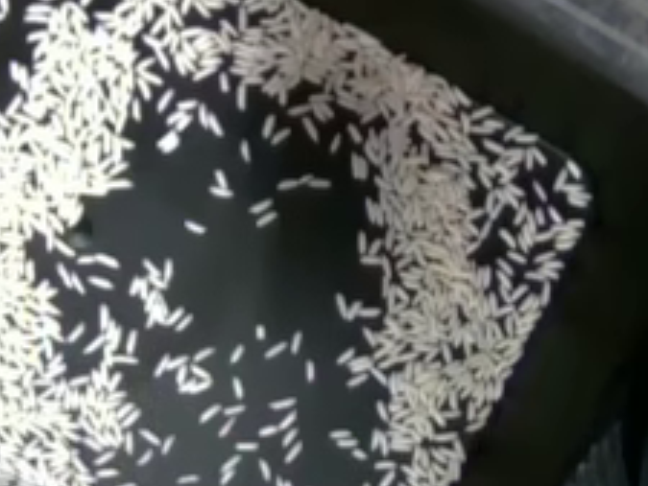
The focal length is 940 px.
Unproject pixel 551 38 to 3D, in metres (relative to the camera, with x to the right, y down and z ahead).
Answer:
(0.056, -0.049, 0.232)

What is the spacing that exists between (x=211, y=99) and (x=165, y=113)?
0.51 inches

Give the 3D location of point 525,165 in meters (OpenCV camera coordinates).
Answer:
(0.057, -0.022, 0.267)

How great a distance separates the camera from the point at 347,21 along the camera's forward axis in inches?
10.33

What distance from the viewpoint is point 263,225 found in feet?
0.850

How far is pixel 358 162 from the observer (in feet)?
0.860

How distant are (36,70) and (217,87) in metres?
0.048

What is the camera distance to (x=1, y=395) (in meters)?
0.251

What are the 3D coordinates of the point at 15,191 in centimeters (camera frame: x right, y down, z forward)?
(-8.1, -1.3, 25.3)

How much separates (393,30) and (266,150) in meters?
0.048

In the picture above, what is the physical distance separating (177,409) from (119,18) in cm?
10.6

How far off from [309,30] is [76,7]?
62 mm

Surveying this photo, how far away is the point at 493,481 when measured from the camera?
261 millimetres

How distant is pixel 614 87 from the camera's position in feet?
0.772

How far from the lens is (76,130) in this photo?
255 mm

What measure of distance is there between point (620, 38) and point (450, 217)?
3.01 inches

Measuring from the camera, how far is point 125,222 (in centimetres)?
25.5

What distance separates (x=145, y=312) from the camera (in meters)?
0.255
